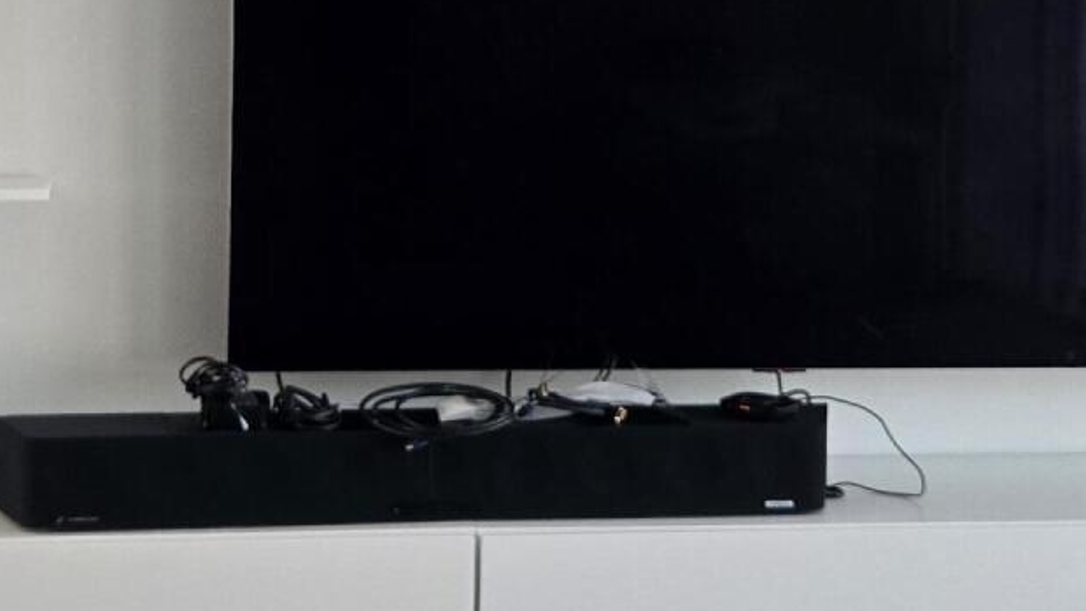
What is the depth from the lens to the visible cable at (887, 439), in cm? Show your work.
Edges: (841, 391), (841, 498)
Actual size across the line of sight ≈ 15.7 cm
Size in the image = 498 - 391 = 107 px
Focal length ≈ 2330 px
Depth = focal length * actual size / size in the image = 2330 * 15.7 / 107 = 341.9 cm
